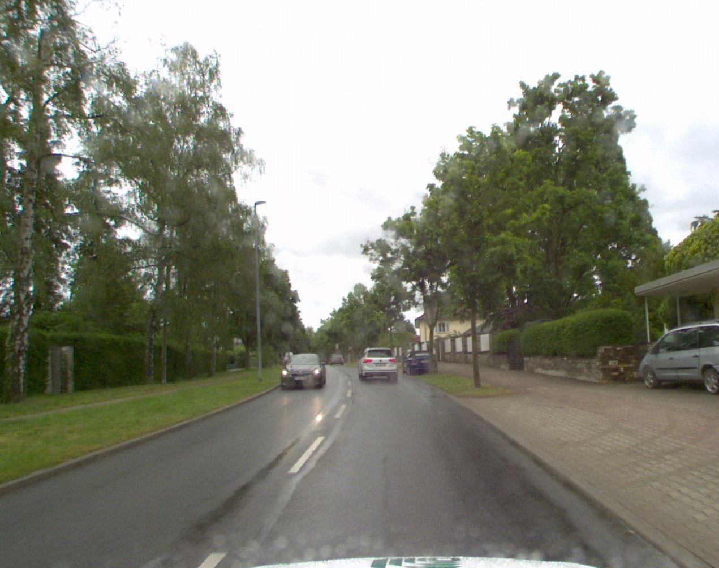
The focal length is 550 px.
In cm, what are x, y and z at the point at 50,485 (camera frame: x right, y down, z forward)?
(-364, 238, 666)

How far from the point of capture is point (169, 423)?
1159cm

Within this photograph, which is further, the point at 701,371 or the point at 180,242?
the point at 180,242

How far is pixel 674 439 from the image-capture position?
273 inches

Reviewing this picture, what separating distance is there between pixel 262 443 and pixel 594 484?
18.5 ft

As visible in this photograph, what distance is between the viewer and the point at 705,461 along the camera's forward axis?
18.9ft

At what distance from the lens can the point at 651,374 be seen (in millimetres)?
14954

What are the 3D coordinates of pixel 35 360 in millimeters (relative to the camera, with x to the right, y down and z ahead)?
(-12328, 2982, 22159)

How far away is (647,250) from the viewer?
138 ft

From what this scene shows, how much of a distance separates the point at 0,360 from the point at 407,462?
18.5 m

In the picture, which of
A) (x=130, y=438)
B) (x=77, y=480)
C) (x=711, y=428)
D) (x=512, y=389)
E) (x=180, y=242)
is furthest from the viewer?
(x=180, y=242)

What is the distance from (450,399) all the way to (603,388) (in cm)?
439

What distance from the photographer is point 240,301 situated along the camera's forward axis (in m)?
43.9

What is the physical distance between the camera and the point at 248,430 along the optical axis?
10.8m

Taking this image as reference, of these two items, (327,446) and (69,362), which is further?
(69,362)

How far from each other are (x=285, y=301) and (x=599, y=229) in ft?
97.6

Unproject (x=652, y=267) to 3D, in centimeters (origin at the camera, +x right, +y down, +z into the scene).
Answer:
(2291, -131, 4119)

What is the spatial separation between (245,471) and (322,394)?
1217 cm

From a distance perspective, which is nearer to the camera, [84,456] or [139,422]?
[84,456]

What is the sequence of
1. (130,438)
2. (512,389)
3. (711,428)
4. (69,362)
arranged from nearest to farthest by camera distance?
(711,428)
(130,438)
(512,389)
(69,362)

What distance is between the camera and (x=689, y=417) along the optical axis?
861 cm

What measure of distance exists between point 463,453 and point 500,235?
33.8 ft

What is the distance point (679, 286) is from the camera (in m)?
17.0
